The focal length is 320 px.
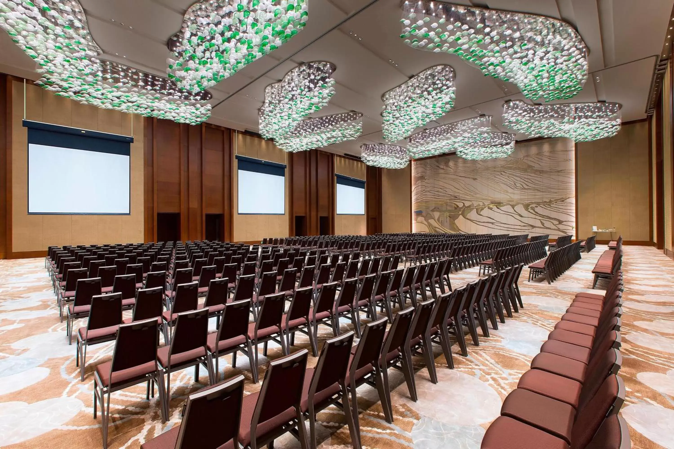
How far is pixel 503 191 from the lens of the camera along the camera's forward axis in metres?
21.6

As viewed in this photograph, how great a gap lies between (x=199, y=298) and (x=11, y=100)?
1227 centimetres

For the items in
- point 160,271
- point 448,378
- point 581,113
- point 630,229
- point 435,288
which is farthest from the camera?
point 630,229

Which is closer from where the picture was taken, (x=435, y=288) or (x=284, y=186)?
(x=435, y=288)

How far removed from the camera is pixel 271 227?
19.4 metres

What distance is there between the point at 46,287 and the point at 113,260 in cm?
220

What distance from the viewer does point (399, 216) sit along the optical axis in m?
27.0

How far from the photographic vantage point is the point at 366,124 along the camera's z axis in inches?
672

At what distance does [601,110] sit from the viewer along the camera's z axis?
39.8ft

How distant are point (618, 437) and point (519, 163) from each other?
23.3 metres

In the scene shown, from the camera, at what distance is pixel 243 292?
4.27m

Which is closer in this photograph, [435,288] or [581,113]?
[435,288]

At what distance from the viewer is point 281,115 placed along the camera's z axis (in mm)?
10219

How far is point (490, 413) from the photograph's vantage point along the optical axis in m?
2.51

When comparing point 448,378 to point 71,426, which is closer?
point 71,426

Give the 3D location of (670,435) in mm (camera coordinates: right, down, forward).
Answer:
(2313, 1463, 2217)

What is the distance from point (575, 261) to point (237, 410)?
14.0 meters

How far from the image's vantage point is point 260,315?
3193 mm

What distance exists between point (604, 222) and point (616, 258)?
47.4ft

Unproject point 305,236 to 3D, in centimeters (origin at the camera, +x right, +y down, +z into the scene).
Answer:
(-156, 61, 1603)

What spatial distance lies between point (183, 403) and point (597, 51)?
1342cm

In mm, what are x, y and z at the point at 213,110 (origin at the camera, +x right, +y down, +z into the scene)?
(-5637, -5226, 14633)

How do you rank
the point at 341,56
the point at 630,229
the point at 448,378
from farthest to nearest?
1. the point at 630,229
2. the point at 341,56
3. the point at 448,378
